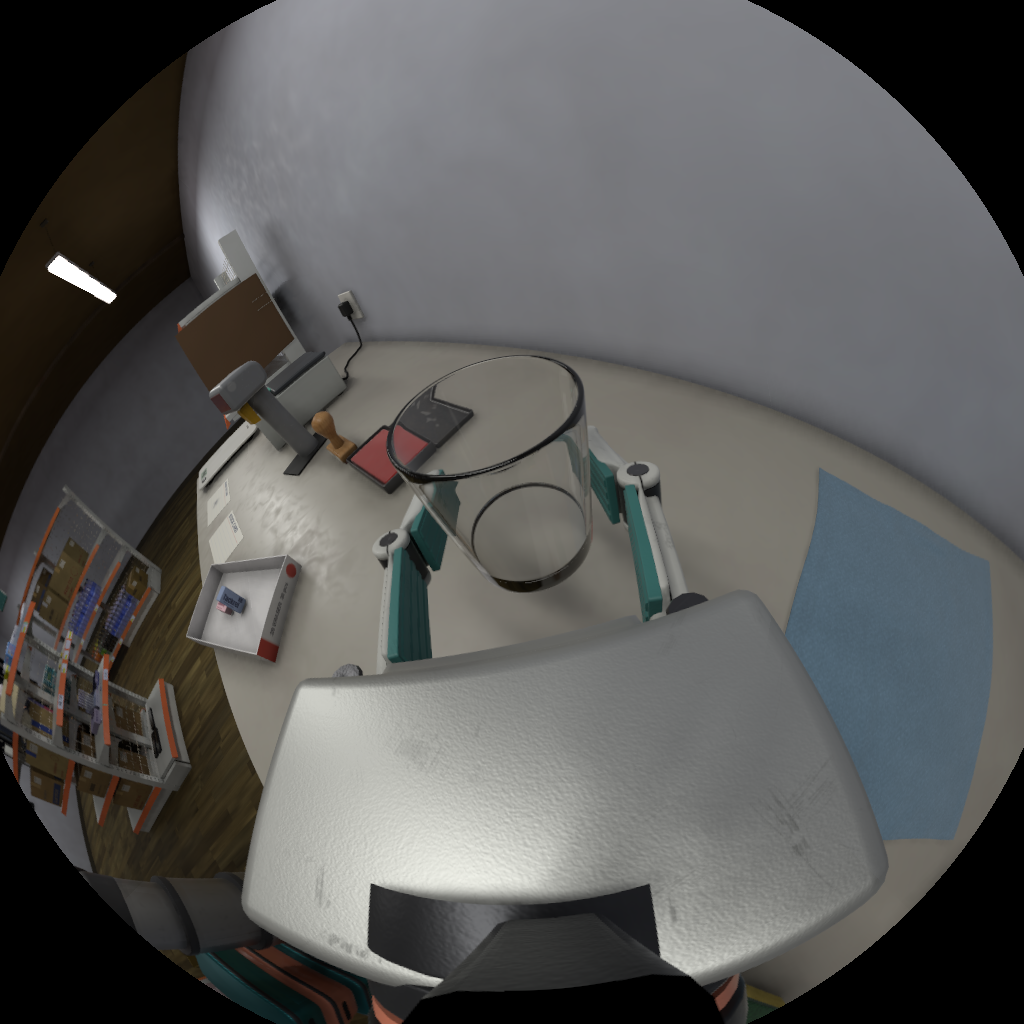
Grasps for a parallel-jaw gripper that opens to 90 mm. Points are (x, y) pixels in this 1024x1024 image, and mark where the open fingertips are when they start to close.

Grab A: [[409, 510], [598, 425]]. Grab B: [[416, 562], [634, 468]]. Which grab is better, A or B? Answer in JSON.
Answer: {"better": "A", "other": "slips"}

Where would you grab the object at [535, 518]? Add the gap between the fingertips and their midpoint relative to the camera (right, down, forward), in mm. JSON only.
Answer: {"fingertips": [[407, 496], [594, 421]], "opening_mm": 90, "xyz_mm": [-5, -24, 146]}

